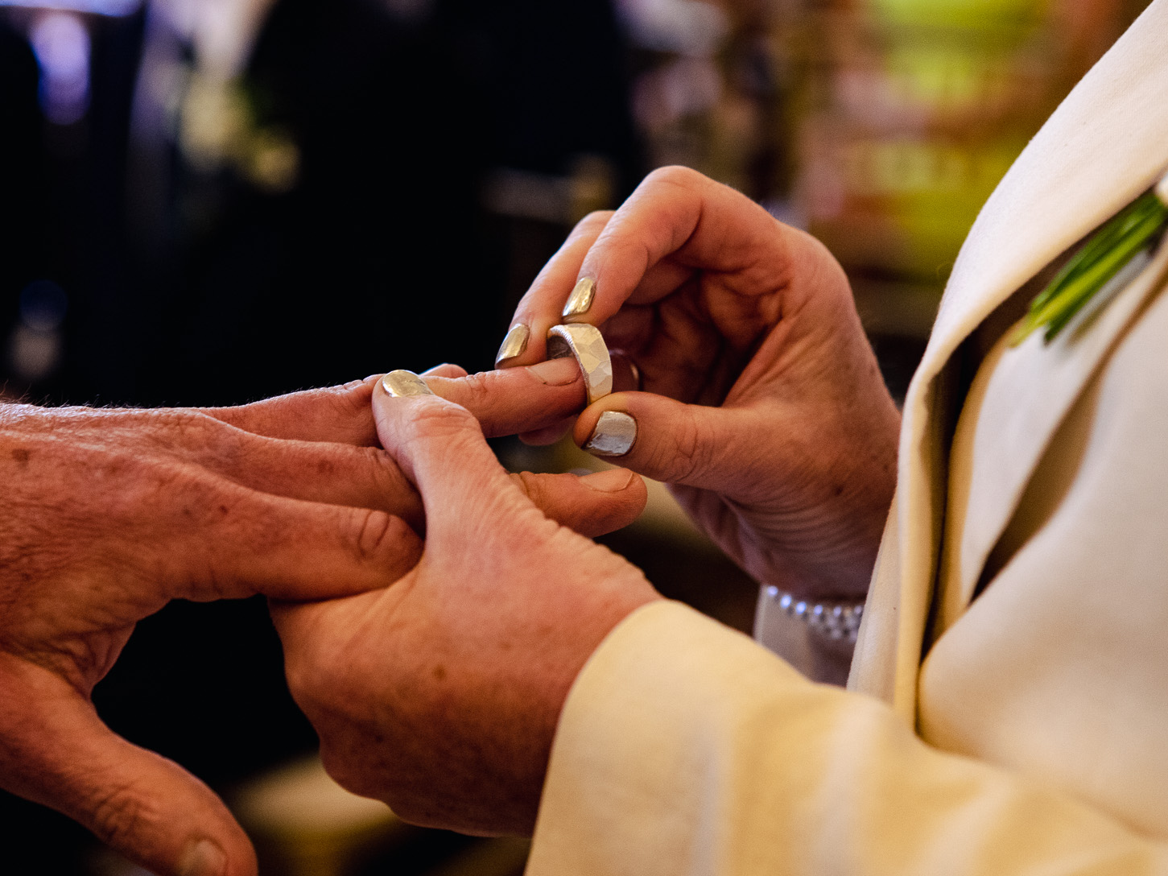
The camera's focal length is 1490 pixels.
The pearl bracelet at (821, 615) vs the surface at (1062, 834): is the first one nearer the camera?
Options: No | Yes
No
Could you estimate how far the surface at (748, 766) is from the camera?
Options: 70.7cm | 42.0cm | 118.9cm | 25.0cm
25.0cm
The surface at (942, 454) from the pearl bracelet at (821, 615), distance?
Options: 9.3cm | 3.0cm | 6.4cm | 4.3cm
9.3cm
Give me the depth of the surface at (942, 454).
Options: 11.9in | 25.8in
11.9in
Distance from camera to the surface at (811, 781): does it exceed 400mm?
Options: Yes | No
No
